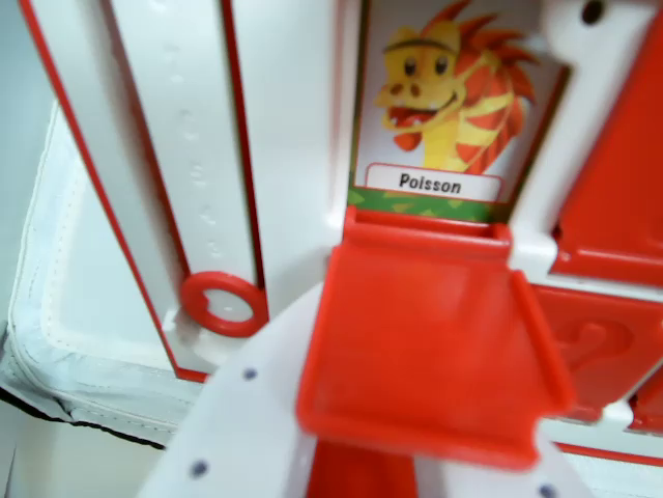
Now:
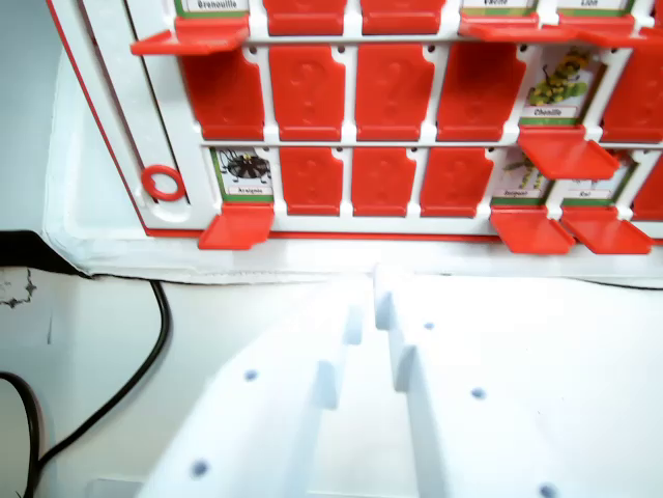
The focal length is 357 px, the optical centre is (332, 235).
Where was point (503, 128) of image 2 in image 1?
out of view
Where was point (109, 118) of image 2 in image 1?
[125, 175]
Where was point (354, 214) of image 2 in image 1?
[632, 426]
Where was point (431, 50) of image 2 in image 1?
out of view
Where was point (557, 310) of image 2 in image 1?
out of view
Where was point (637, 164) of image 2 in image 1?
out of view
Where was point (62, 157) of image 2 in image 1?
[58, 200]
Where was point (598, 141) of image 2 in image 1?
out of view
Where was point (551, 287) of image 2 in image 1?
out of view
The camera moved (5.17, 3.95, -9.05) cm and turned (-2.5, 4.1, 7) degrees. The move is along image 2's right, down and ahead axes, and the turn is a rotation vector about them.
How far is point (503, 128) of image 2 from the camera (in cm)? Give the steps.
Same point in image 1: out of view, so can't triangulate
Depth ≈ 14.2 cm
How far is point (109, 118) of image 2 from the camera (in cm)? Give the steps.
Same point in image 1: (125, 175)
Lens distortion: small
Corrected for the turn = (125, 175) rotated by (2.5, -4.1, -7) degrees = (81, 184)
Parallax in y = 184 - 118 = 66 px
Pixels from centre = 184 - 235 = -51 px
Depth = (focal length × move down - pixels from centre × move ahead) / parallax = (357 × 3.95 - (-51) × (-9.05)) / 66 = (1410.15 - 461.55) / 66 = 948.6 / 66 = 14.4 cm
